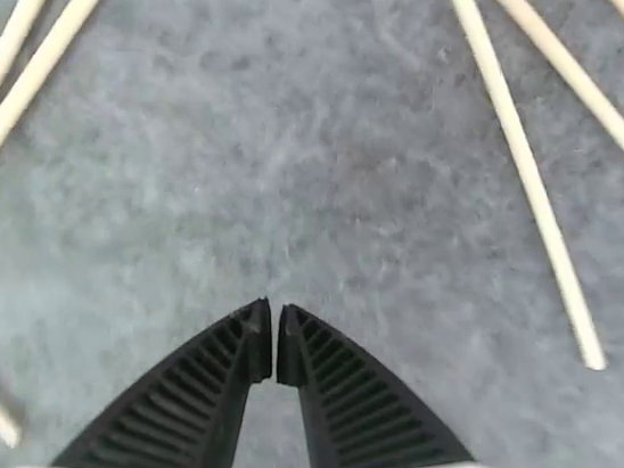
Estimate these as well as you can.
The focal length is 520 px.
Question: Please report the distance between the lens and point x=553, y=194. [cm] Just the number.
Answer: 17.9

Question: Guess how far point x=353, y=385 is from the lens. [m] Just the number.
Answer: 0.102

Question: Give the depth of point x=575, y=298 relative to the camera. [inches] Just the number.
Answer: 7.2

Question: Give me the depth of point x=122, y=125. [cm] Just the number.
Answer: 16.2

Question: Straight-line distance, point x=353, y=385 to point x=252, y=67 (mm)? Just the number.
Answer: 105

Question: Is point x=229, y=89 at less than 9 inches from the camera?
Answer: yep

